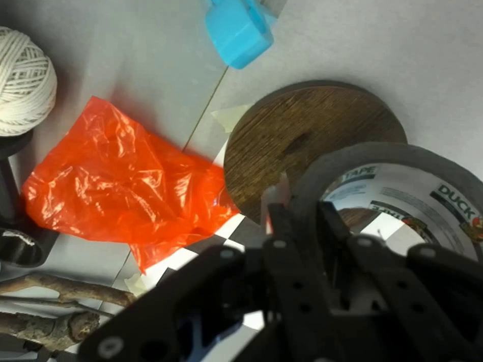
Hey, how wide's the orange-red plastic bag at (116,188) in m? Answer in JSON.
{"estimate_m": 0.178}
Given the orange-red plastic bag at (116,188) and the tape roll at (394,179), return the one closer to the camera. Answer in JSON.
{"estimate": "tape roll"}
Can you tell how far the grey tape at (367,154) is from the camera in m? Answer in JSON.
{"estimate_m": 0.189}
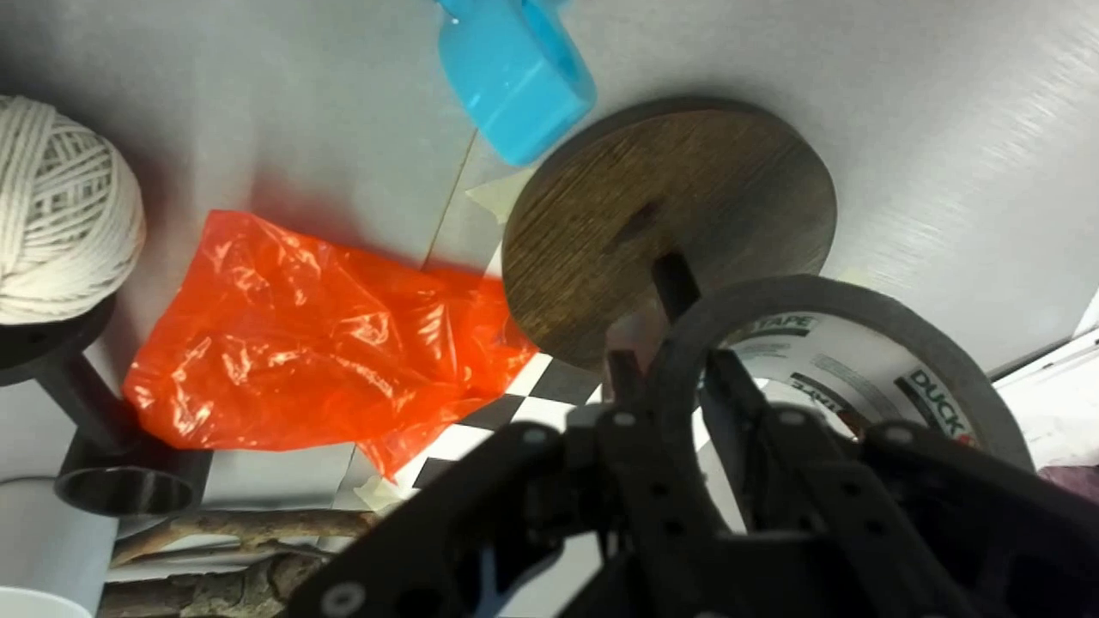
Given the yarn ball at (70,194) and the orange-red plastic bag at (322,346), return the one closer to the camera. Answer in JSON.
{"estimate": "yarn ball"}
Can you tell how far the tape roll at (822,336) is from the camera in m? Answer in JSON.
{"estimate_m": 0.189}
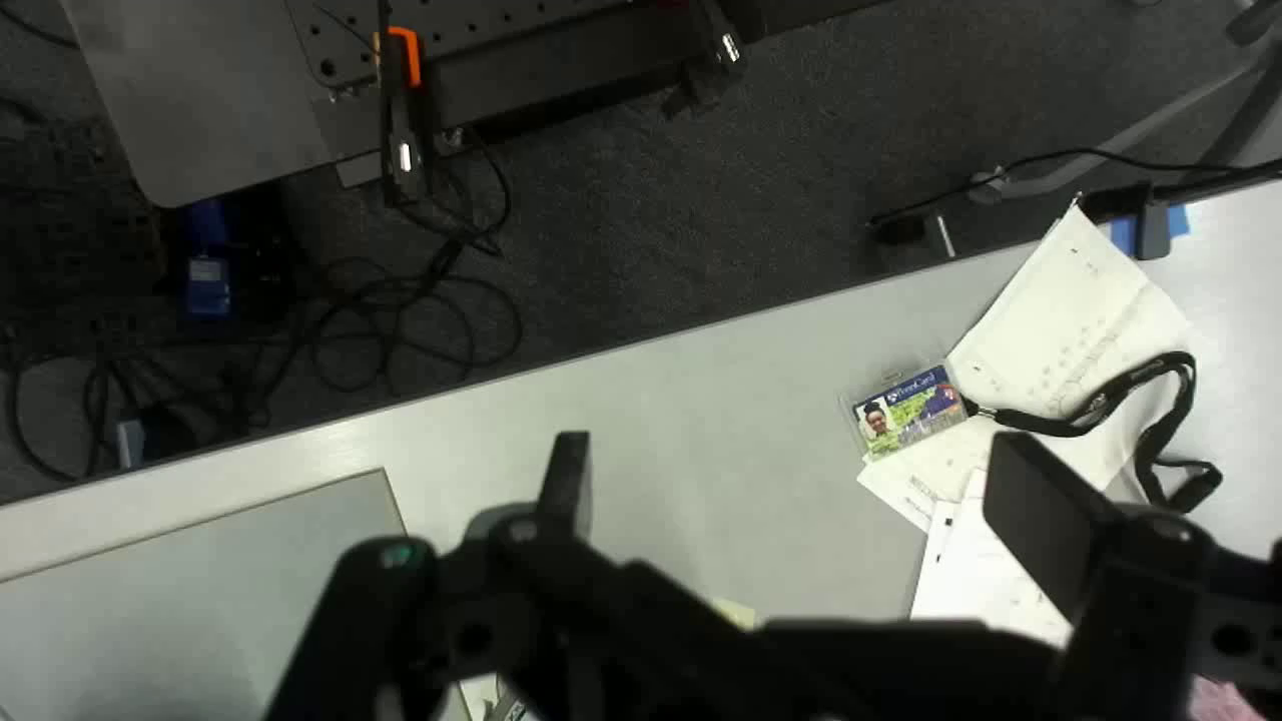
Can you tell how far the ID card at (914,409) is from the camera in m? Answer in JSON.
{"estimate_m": 0.630}
